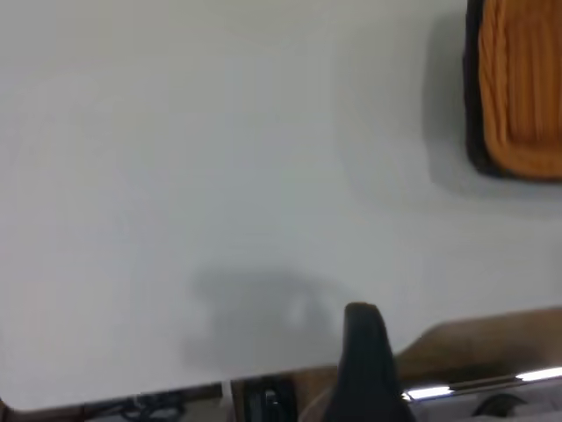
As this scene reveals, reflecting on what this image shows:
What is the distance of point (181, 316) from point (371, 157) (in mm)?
258

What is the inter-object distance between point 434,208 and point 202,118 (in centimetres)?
26.2

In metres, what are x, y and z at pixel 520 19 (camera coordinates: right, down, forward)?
(0.217, -0.184, 0.506)

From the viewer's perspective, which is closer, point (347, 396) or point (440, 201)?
point (347, 396)

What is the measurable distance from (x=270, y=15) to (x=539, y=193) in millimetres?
341

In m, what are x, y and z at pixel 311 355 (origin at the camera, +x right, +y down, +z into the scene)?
(0.025, 0.141, 0.551)

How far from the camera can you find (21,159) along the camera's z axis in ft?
1.872

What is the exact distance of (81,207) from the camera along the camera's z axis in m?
0.566

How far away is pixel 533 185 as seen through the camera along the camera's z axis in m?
0.564

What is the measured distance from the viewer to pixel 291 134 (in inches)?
22.48

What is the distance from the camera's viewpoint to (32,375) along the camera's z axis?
551mm

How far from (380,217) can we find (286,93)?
0.543ft

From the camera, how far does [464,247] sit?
0.559m

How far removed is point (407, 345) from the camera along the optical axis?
0.552m

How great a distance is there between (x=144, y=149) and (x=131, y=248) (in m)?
0.105

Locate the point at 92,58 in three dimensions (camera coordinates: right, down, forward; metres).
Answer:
(-0.207, -0.170, 0.579)

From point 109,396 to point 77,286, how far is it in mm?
117

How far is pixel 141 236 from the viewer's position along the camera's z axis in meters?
0.563

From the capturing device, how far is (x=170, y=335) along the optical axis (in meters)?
0.554

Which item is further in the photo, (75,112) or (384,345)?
(75,112)

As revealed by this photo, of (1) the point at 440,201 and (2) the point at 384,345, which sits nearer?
(2) the point at 384,345
